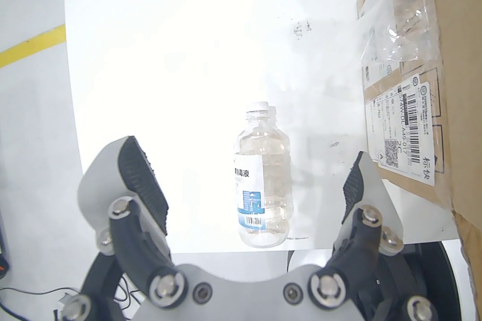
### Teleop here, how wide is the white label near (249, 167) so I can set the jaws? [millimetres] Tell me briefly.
Somewhere near 34 mm.

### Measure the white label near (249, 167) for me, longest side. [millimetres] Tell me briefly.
About 89 mm, I think.

